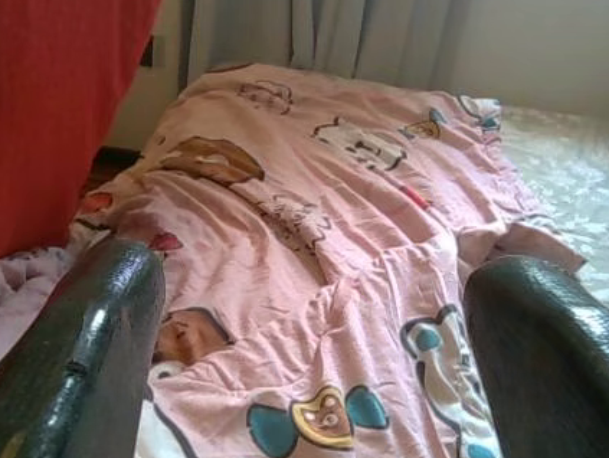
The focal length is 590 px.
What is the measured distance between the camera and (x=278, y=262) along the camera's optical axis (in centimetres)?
72.7

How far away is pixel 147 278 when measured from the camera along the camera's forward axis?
92 mm

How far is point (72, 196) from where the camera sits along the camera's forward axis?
0.686 meters

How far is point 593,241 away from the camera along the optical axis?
97.6cm

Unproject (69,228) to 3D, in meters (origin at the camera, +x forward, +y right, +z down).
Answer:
(0.768, -0.316, 0.000)

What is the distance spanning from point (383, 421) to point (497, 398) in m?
0.453

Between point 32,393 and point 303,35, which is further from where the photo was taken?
point 303,35

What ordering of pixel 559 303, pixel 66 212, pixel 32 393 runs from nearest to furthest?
1. pixel 32 393
2. pixel 559 303
3. pixel 66 212

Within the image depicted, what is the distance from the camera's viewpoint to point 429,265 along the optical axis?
2.256 feet

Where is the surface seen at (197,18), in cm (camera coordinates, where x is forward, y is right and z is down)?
(136.6, -25.0, -49.2)

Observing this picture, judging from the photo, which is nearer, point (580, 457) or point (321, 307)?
point (580, 457)

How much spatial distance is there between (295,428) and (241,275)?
25.1cm

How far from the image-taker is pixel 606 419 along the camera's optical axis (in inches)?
2.53

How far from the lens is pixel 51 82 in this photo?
475 millimetres

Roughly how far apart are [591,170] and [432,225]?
1.860ft

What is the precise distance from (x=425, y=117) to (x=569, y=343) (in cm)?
121.4

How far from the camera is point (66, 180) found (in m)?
0.633

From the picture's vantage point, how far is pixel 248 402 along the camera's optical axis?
48.7cm

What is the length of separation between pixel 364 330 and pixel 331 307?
0.047m

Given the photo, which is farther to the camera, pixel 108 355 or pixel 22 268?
pixel 22 268

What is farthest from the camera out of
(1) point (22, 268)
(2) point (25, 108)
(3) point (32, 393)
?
(1) point (22, 268)

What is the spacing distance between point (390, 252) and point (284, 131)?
1.485ft

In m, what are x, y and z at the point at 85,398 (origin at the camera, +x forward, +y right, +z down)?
(0.062, -0.024, 0.019)
